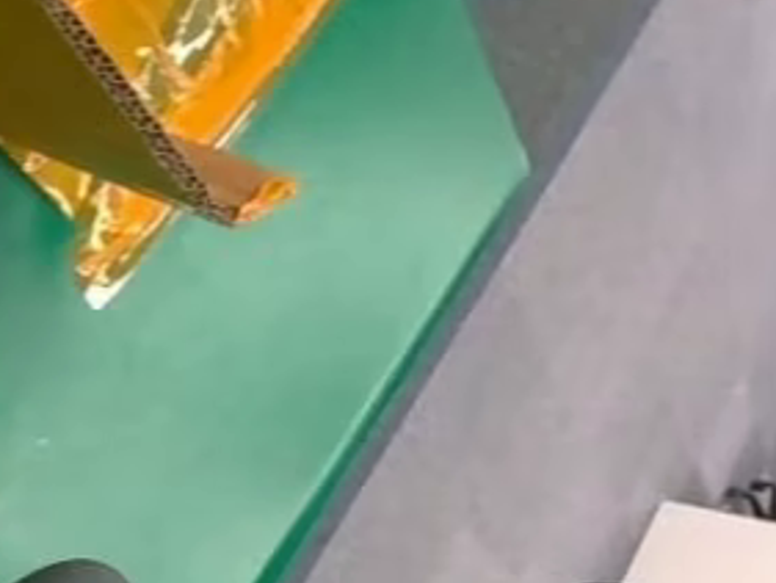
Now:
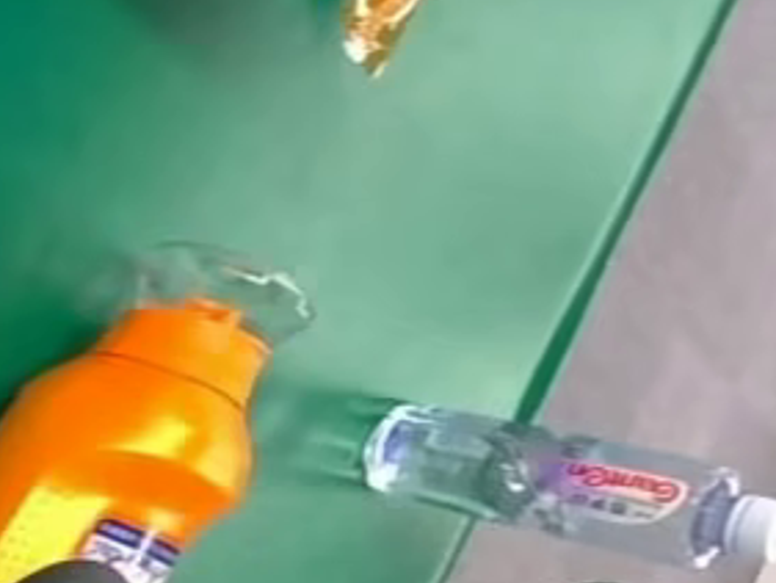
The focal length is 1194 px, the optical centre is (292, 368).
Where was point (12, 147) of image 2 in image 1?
out of view
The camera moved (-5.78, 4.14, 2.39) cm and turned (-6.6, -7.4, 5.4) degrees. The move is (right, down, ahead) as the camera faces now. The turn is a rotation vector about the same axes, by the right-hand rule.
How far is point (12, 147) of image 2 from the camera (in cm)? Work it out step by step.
In image 1: out of view, so can't triangulate
Depth by eye ≈ 39.7 cm
